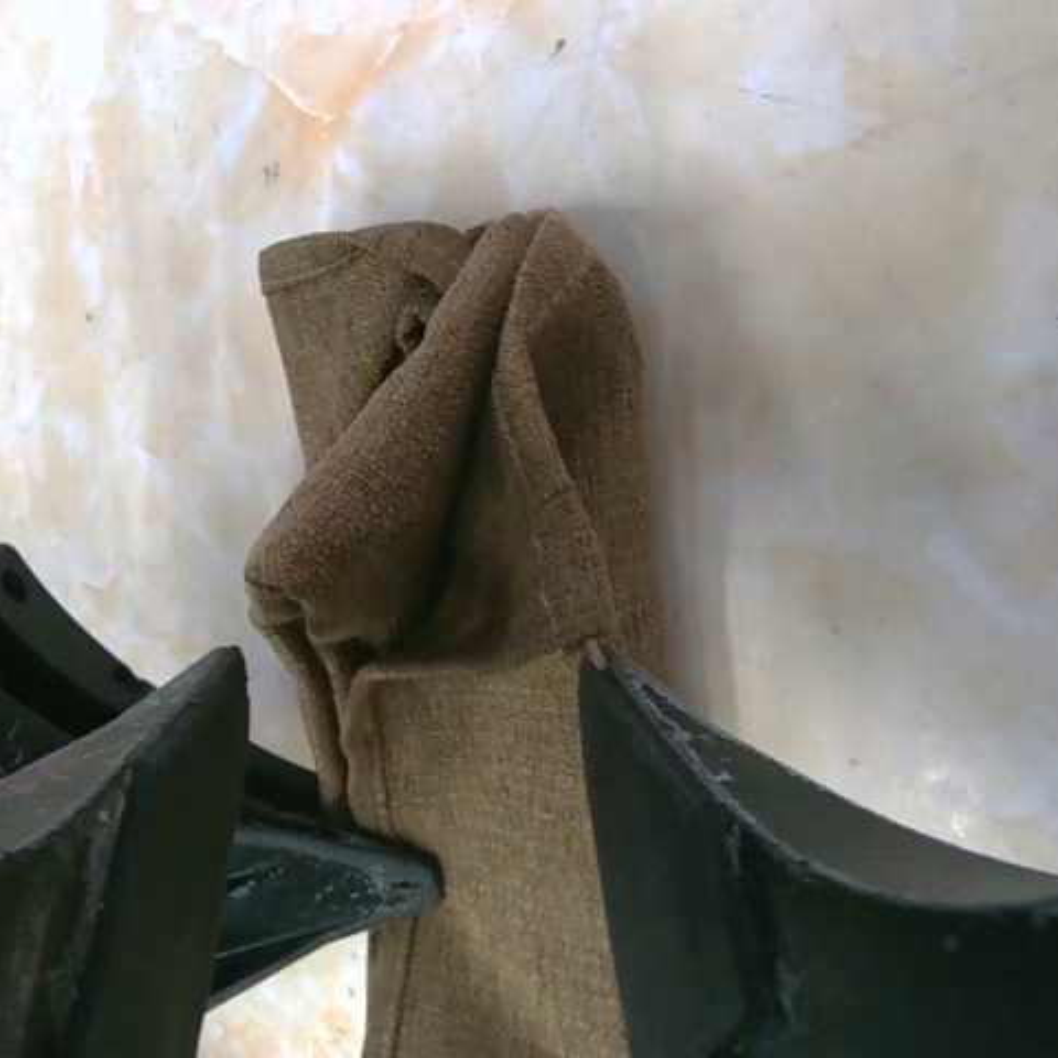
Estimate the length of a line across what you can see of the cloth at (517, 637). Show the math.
Physical span ≈ 7.0 cm
Endpoints: (281, 655), (657, 627)
Span in pixels = sqrt((657 - 281)^2 + (655 - 627)^2) = 377 px
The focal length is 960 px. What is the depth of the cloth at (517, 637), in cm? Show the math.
Distance = focal length * physical span / span in pixels = 960 * 7.0 / 377 = 17.8 cm
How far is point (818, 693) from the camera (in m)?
0.162
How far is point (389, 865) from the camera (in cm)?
20.5
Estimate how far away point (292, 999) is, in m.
0.283
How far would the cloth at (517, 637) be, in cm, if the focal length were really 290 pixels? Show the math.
Distance = focal length * physical span / span in pixels = 290 * 7.0 / 377 = 5.4 cm
